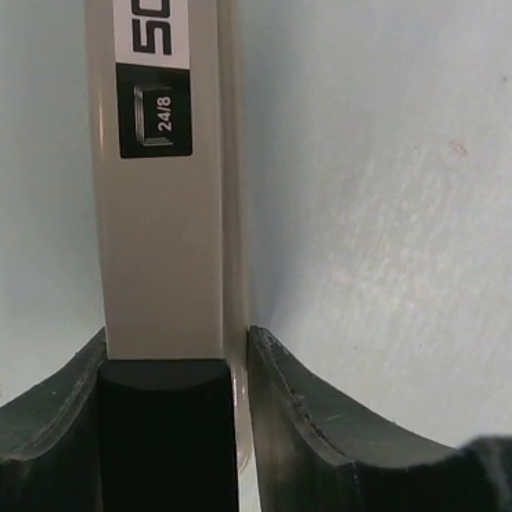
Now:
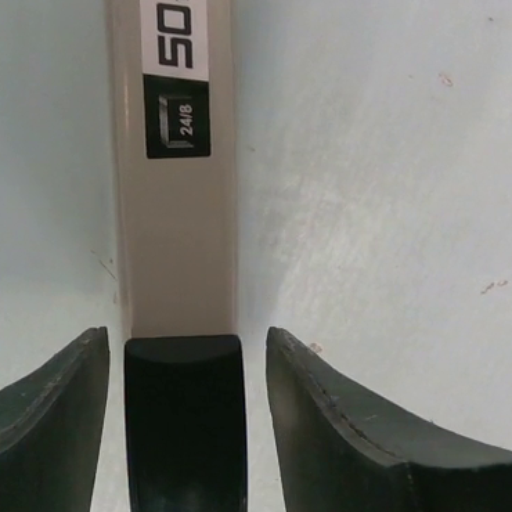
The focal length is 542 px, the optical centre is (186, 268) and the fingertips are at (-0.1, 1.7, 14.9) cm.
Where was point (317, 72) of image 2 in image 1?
[312, 150]
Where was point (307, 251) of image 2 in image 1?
[318, 332]
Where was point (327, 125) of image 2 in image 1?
[327, 203]
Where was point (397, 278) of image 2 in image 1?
[423, 357]
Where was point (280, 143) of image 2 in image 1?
[279, 224]
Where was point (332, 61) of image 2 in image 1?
[328, 137]
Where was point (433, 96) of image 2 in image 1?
[445, 165]
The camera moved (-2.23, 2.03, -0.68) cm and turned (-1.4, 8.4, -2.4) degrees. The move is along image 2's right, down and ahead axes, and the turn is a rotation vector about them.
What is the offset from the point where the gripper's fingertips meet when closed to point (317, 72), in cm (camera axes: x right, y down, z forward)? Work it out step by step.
In image 1: (312, 150)
Lens distortion: small
With the camera's turn undone = (312, 150) rotated by (1.4, -8.4, 2.4) degrees = (236, 143)
Disparity in x = 236 − 317 = -81 px
Pixels from centre = 236 − 186 = 50 px
Depth = (focal length × move right − pixels from centre × move ahead) / disparity = (542 × (-2.23) − 50 × (-0.68)) / (-81) = (-1208.66 − (-34)) / (-81) = -1174.66 / (-81) = 14.5 cm
Right of the camera = (x − centre x) × depth / focal length = (317 − 186) × 14.5 / 542 = 3.5 cm
Down from the camera = (y − centre y) × depth / focal length = (72 − 268) × 14.5 / 542 = -5.2 cm
From the fingertips = (right, down, depth) − fingertips = (3.5, -5.2, 14.5) − (-0.1, 1.7, 14.9) = (3.6, -6.9, -0.4) cm
Would the fingertips close on that exact spot? no
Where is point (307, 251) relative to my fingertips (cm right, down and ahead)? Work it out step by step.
In image 1: (318, 332)
Lens distortion: small
With the camera's turn undone = (318, 332) rotated by (1.4, -8.4, 2.4) degrees = (234, 321)
Disparity in x = 234 − 307 = -73 px
Pixels from centre = 234 − 186 = 48 px
Depth = (focal length × move right − pixels from centre × move ahead) / disparity = (542 × (-2.23) − 48 × (-0.68)) / (-73) = (-1208.66 − (-32.64)) / (-73) = -1176.02 / (-73) = 16.1 cm
Right of the camera = (x − centre x) × depth / focal length = (307 − 186) × 16.1 / 542 = 3.6 cm
Down from the camera = (y − centre y) × depth / focal length = (251 − 268) × 16.1 / 542 = -0.5 cm
From the fingertips = (right, down, depth) − fingertips = (3.6, -0.5, 16.1) − (-0.1, 1.7, 14.9) = (3.7, -2.2, 1.2) cm
Would the fingertips close on that exact spot? no
